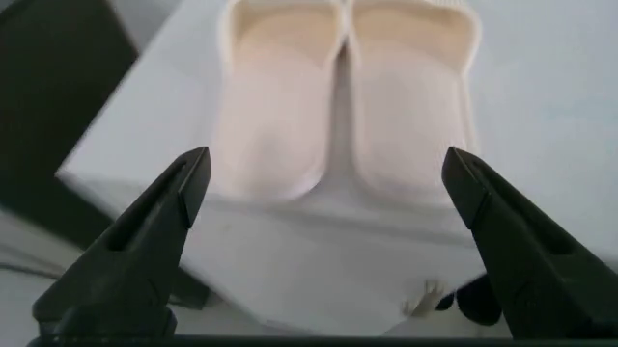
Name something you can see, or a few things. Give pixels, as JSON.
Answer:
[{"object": "cream slippers", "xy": [401, 120]}]

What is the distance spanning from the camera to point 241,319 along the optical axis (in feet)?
2.743
